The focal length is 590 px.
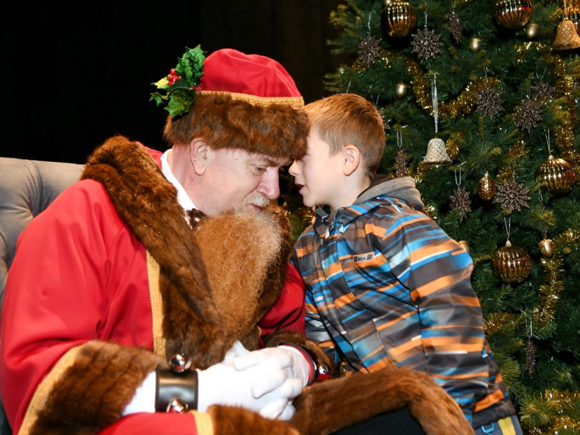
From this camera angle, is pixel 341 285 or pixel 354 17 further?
pixel 354 17

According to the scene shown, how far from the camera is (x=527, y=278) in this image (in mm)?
2944

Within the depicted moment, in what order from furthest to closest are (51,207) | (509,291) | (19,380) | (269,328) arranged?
(509,291)
(269,328)
(51,207)
(19,380)

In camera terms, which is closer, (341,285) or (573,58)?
(341,285)

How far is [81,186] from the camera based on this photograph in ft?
5.24

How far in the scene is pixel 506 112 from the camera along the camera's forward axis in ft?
9.48

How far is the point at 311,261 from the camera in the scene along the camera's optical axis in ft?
7.23

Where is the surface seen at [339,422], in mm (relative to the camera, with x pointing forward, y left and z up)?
(1510, -127, -524)

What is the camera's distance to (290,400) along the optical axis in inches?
63.0

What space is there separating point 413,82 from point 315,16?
1556 mm

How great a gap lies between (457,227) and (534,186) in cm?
40

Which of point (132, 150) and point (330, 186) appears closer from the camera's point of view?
point (132, 150)

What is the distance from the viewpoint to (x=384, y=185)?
2.14m

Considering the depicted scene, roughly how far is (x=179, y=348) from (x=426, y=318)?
79 cm

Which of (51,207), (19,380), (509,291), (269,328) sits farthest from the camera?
(509,291)

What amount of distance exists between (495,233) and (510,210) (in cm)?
22

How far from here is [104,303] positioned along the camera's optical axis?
1.53 meters

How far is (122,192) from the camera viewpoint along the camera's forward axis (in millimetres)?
1570

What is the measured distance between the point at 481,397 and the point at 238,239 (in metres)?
0.88

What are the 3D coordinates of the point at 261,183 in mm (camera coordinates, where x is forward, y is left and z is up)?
(1876, 89, 109)

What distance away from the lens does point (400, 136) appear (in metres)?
2.91

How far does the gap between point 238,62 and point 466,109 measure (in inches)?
55.0

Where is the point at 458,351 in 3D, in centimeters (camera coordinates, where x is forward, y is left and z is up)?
(177, -51, -40)
